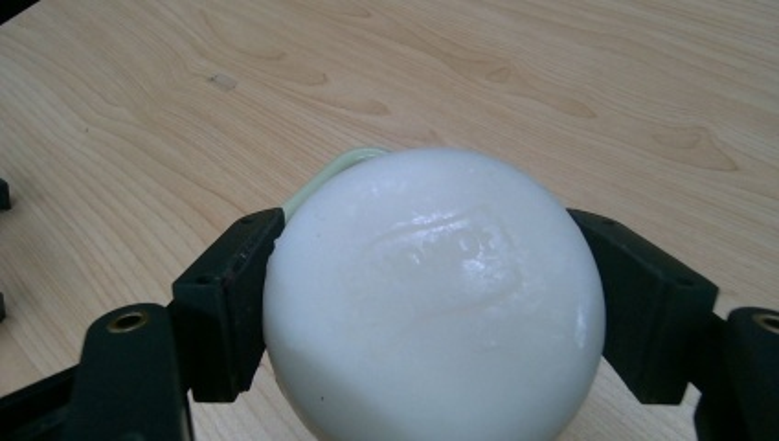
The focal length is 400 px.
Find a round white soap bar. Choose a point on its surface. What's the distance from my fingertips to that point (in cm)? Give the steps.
Where the fingertips would meet: pixel (420, 251), depth: about 11.2 cm
Round white soap bar: pixel (434, 296), depth: about 7.1 cm
Ahead = object depth - fingertip depth = 7.1 - 11.2 = -4.1 cm
Right of the fingertips: about -0.1 cm
Down from the fingertips: about 0.5 cm
Total distance = sqrt(ahead^2 + right^2 + down^2) = sqrt((-4.1)^2 + (-0.1)^2 + 0.5^2) = 4.1 cm
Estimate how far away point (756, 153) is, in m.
0.189
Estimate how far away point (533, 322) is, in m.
0.069
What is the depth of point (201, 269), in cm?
7.2
